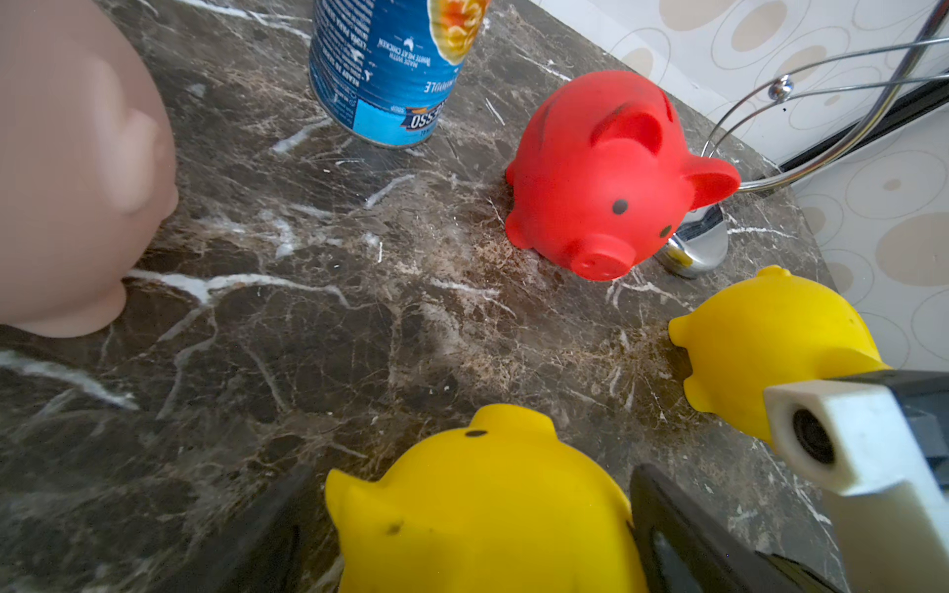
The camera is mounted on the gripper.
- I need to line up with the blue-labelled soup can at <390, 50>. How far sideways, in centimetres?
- left 3.9 centimetres
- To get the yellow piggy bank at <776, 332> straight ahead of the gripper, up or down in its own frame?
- down
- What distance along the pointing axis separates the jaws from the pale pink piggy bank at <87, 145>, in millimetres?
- 23 millimetres
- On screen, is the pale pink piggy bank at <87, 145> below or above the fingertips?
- above
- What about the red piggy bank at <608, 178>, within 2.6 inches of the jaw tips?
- nope
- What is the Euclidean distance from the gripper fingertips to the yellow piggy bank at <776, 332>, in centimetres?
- 23.4 centimetres
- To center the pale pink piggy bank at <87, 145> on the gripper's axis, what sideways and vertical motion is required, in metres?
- left 0.091 metres and up 0.083 metres
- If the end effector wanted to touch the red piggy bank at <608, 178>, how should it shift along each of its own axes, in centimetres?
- right 6.9 centimetres, up 6.2 centimetres and forward 11.0 centimetres
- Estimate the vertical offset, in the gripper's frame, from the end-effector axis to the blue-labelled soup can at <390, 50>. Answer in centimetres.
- up 11.5 centimetres
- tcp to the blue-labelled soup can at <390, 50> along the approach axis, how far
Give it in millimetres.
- 131 millimetres
